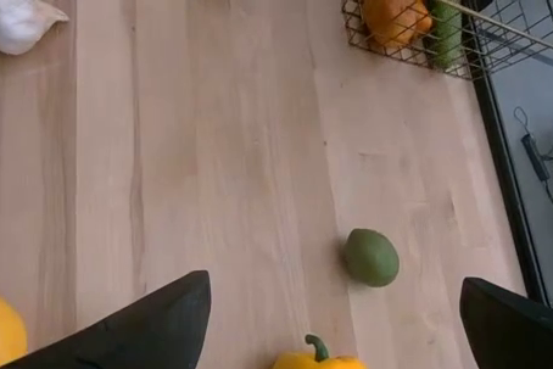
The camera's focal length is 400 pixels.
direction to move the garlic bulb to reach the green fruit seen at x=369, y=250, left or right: right
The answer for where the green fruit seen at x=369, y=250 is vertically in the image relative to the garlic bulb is down.
